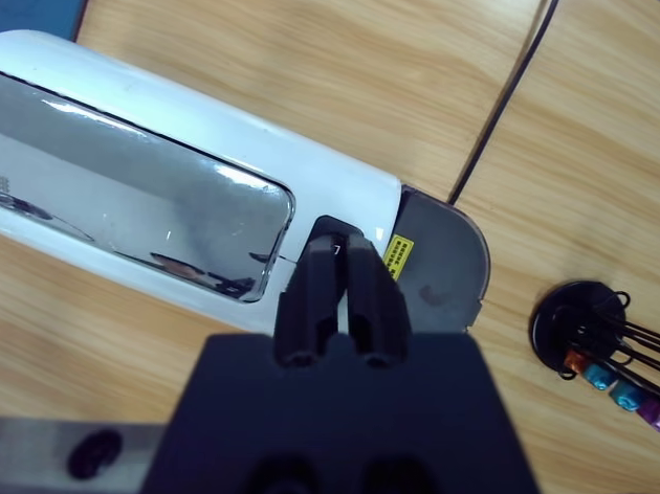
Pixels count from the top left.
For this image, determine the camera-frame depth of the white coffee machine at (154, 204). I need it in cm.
about 12.2 centimeters

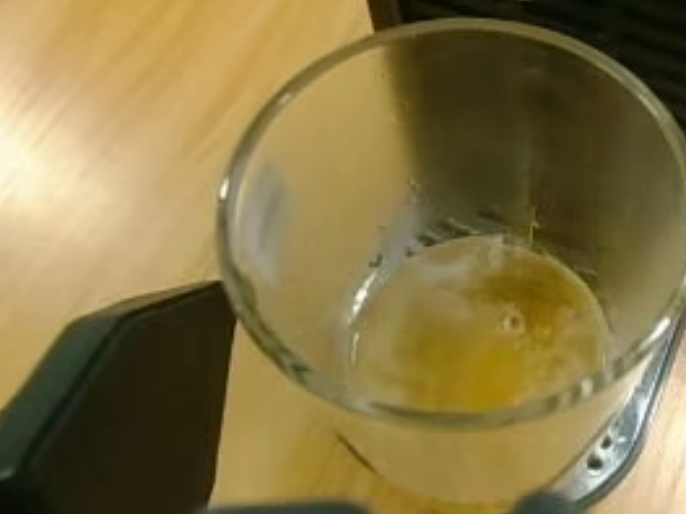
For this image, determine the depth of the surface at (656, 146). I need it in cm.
about 11.6 centimeters

